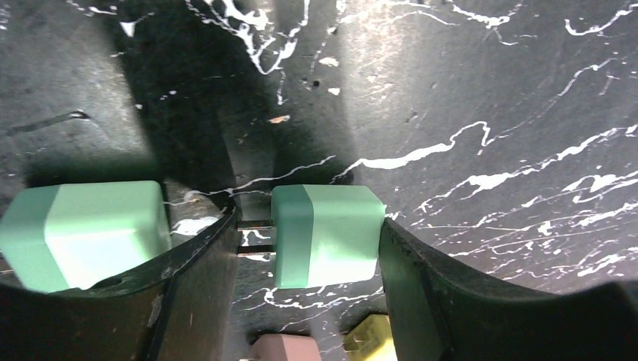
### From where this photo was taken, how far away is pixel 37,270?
109 mm.

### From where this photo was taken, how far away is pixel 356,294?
228 mm.

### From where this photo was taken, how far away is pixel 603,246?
305 mm.

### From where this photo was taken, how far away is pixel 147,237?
116 mm.

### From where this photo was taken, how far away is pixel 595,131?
191 mm.

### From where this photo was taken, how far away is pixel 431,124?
151 mm.

